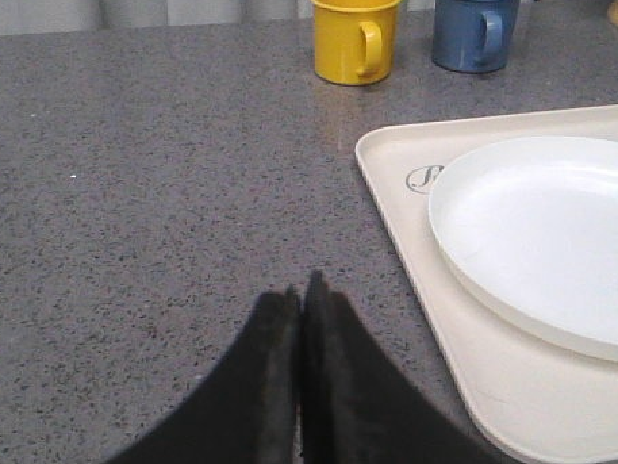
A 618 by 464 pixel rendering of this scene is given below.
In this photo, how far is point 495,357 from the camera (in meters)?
0.315

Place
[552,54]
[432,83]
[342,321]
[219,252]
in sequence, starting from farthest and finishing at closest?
1. [552,54]
2. [432,83]
3. [219,252]
4. [342,321]

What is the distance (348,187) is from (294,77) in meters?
0.183

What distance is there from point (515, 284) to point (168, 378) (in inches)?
7.23

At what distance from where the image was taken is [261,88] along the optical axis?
562 mm

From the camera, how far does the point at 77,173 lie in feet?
1.475

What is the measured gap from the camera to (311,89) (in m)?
0.559

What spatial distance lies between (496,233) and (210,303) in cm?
17.1

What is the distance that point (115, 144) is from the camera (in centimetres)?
48.4

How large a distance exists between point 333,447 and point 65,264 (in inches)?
12.81

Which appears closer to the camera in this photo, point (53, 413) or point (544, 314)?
point (53, 413)

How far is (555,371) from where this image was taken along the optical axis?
0.309m

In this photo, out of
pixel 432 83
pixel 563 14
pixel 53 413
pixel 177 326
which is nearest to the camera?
pixel 53 413

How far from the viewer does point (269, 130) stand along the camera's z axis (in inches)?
19.74

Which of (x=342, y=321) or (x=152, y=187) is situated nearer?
(x=342, y=321)

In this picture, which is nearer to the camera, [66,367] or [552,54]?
[66,367]

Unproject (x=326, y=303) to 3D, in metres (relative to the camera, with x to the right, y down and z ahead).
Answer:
(0.003, 0.012, 0.111)

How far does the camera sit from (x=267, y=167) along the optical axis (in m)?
0.457

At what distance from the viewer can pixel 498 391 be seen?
11.81 inches

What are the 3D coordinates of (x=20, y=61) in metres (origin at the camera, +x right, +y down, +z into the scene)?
(-0.267, -0.158, 0.610)

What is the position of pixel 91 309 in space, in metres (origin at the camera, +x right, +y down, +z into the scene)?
(-0.112, 0.039, 0.345)

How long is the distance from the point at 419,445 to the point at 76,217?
0.371 meters

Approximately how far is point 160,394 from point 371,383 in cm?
23.1
